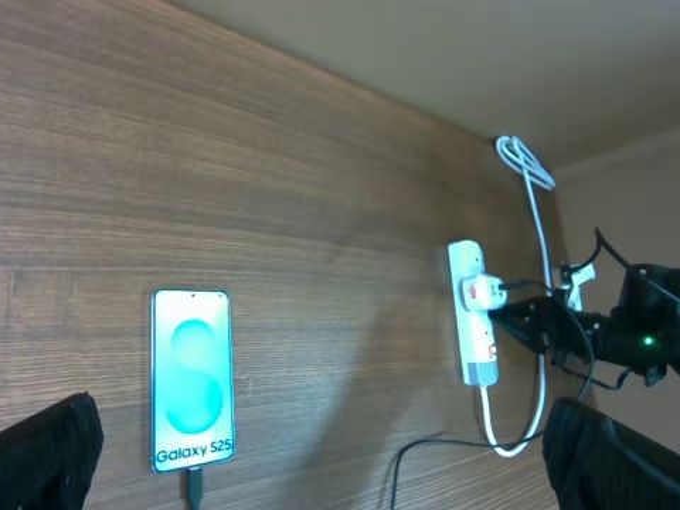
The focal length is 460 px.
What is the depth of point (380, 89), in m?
0.645
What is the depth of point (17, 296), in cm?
32.4
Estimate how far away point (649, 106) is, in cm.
74.4
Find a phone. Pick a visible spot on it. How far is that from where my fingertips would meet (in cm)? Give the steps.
Where the fingertips would meet: pixel (325, 418), depth ~ 9.5 cm
Phone: pixel (191, 388), depth ~ 38.2 cm
Ahead = object depth - fingertip depth = 38.2 - 9.5 = 28.7 cm
Right of the fingertips ~ -11.4 cm
Down from the fingertips ~ 7.7 cm
Distance = sqrt(ahead**2 + right**2 + down**2) = sqrt(28.7**2 + (-11.4)**2 + 7.7**2) = 31.8 cm
